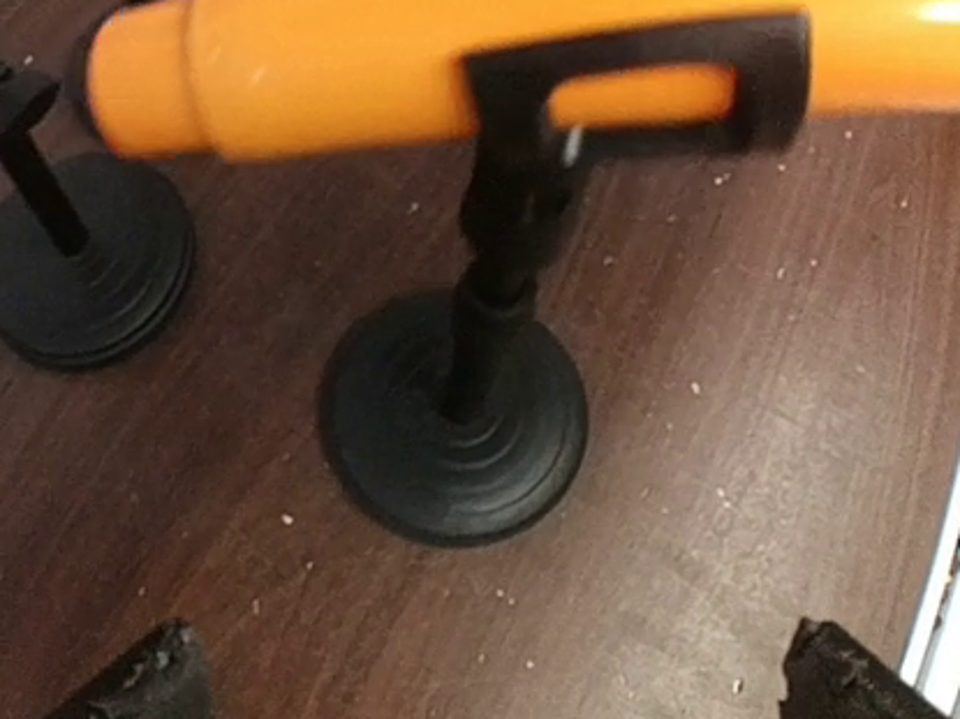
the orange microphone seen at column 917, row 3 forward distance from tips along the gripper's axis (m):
0.030
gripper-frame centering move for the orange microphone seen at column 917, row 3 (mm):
right by 53, then up by 82
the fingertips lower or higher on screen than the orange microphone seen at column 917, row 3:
lower
